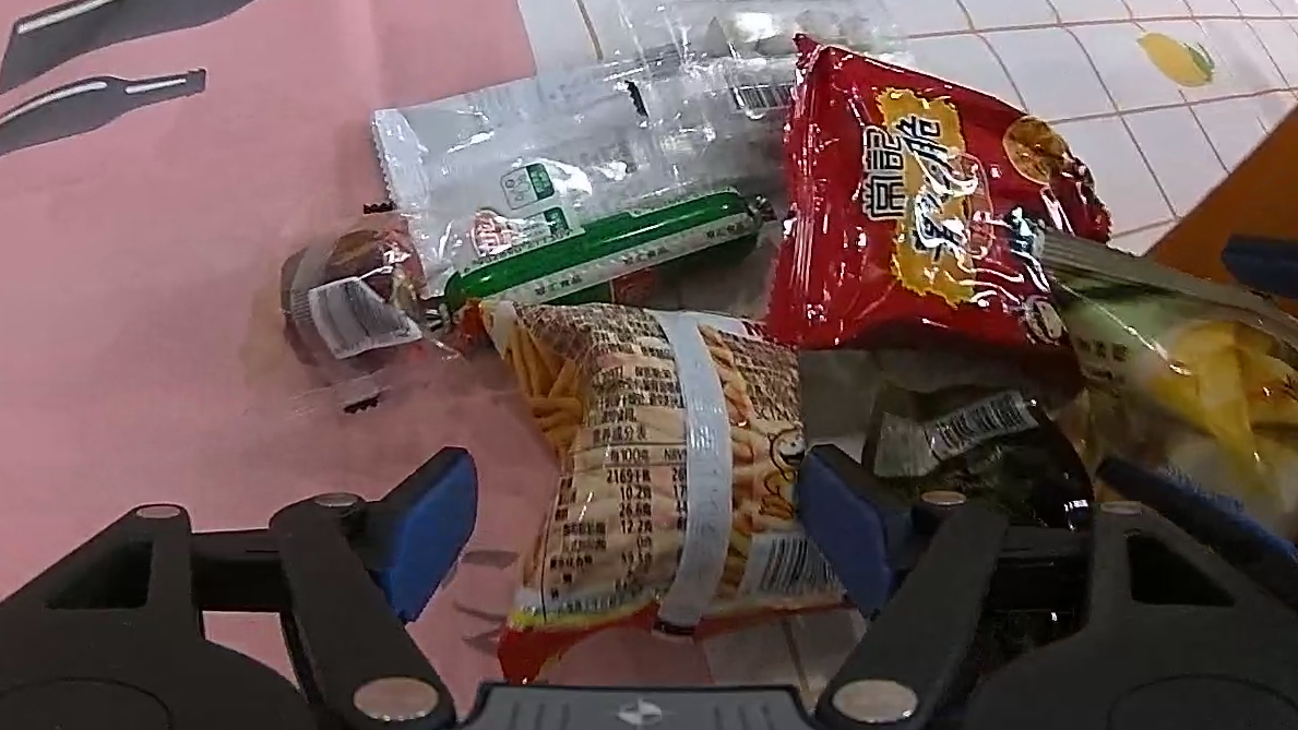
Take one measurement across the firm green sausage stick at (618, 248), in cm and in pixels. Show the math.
True size: about 8.7 cm
Edges: (445, 307), (759, 202)
Size in the image = sqrt((759 - 445)^2 + (307 - 202)^2) = 331 px
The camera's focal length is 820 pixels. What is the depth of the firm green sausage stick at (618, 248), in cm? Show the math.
Distance from the camera = focal length * true size / size in the image = 820 * 8.7 / 331 = 21.6 cm
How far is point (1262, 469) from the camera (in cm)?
14.2
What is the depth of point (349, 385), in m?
0.202
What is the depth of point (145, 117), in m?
0.236
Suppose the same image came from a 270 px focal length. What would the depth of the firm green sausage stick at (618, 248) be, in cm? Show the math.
Distance from the camera = focal length * true size / size in the image = 270 * 8.7 / 331 = 7.1 cm
